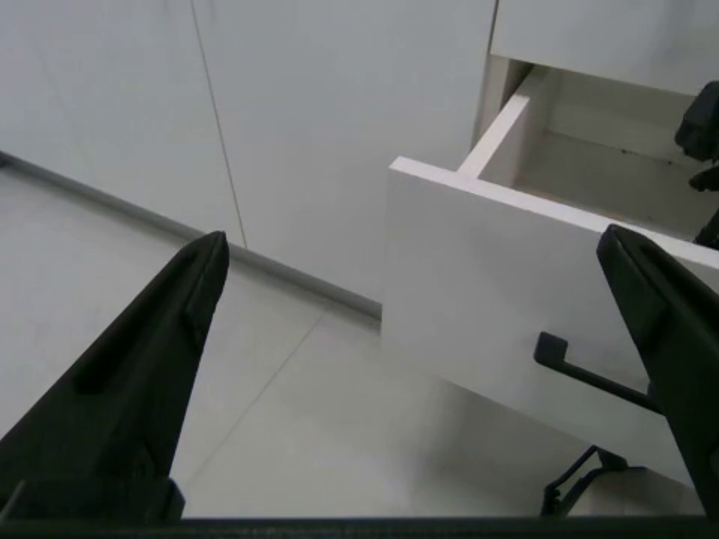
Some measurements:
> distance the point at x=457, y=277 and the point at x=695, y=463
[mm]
274 mm
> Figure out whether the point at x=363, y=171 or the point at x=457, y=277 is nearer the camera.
The point at x=457, y=277
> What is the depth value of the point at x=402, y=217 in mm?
353 mm
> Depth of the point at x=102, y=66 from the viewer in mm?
779 mm
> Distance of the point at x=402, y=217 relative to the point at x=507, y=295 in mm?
95 mm
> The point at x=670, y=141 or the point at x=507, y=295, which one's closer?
The point at x=507, y=295
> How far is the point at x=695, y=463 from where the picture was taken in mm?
89 mm
